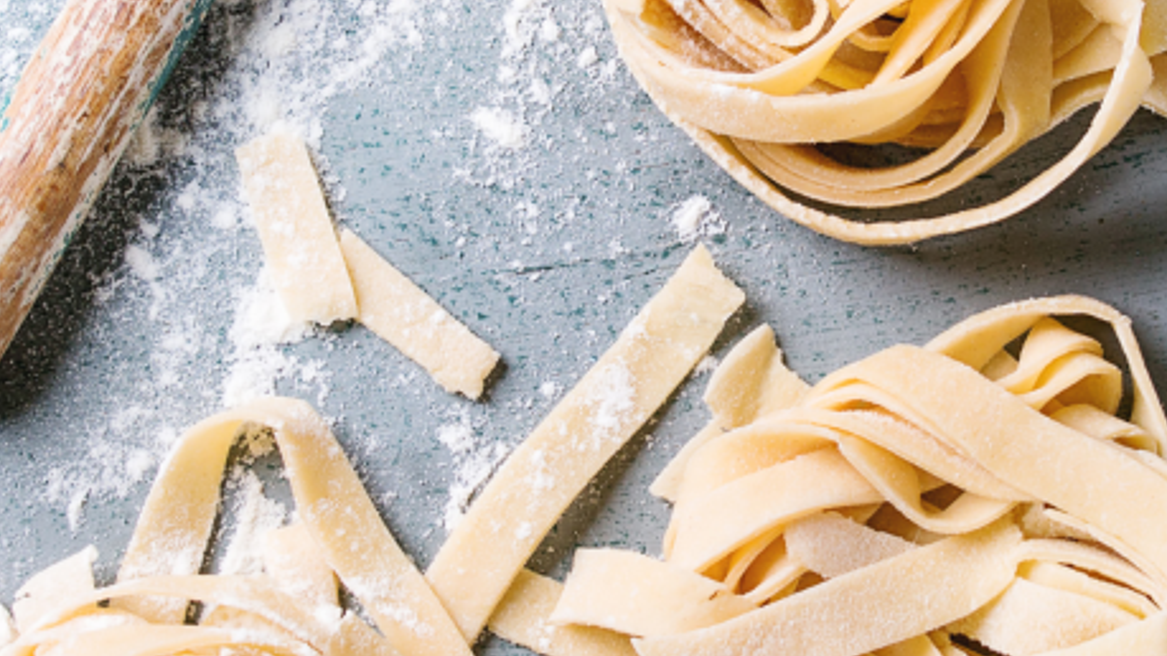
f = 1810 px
how long is the loose pasta strip at pixel (580, 441) -> Looks like 69 mm.
Ignore everything else; how wide is the loose pasta strip at pixel (580, 441)? -> Looks like 12 mm.
What's the range from the camera to the loose pasta strip at pixel (580, 441)? -> Approximately 289 mm.
